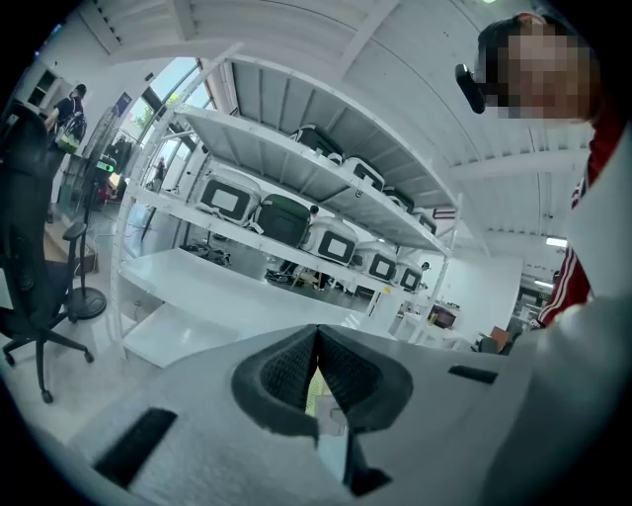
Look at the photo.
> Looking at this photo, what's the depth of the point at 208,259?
roughly 2016 mm
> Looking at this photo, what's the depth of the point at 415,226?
roughly 791 mm
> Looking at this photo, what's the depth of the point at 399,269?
roughly 1023 mm
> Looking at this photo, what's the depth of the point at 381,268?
roughly 970 mm
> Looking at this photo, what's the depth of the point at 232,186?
roughly 646 mm
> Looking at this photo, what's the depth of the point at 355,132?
roughly 809 mm
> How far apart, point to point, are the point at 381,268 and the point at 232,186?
roughly 1024 mm
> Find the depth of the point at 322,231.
roughly 827 mm
